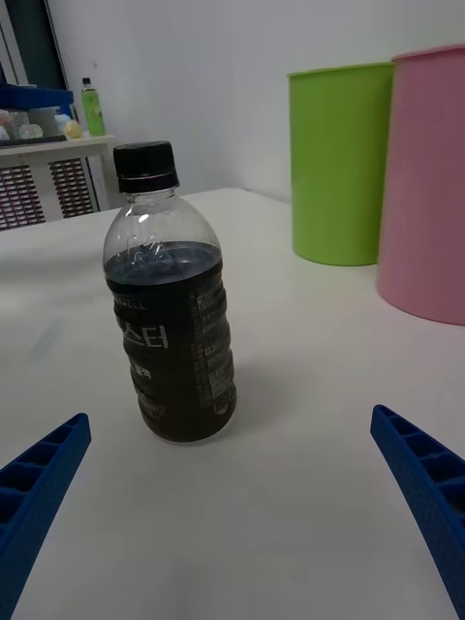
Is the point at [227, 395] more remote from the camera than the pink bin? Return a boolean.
false
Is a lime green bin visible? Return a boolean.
true
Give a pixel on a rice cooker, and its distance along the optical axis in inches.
I don't see any rice cooker in this image.
